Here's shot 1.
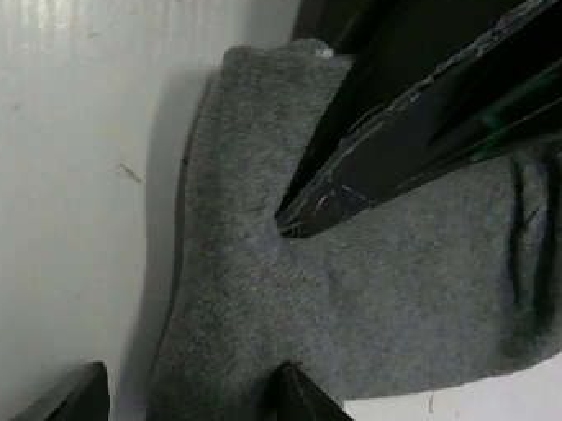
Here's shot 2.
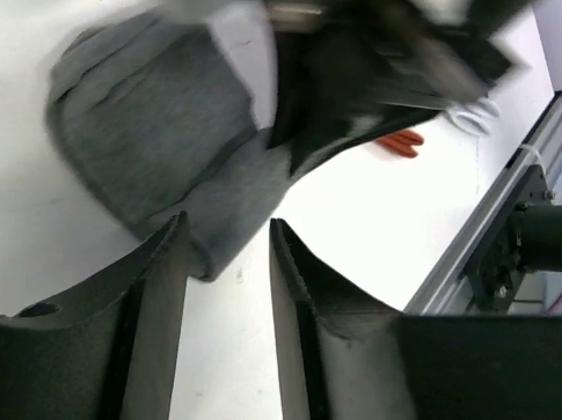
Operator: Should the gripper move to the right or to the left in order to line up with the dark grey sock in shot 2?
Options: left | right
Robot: left
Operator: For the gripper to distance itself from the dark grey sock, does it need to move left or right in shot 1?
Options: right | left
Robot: left
